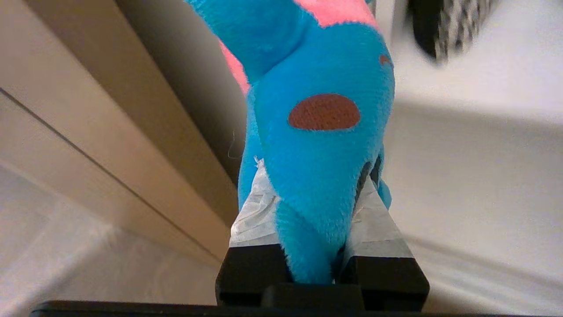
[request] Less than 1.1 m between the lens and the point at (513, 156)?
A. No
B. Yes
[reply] B
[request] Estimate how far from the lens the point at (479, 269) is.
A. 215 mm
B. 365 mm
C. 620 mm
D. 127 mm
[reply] C
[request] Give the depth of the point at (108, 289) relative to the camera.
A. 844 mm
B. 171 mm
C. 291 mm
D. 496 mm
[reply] A
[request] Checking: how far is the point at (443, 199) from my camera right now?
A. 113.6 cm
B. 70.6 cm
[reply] B
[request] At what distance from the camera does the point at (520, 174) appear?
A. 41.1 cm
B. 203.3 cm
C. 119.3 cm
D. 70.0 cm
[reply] D
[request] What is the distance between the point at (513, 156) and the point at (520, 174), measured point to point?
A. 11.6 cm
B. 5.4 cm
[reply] B
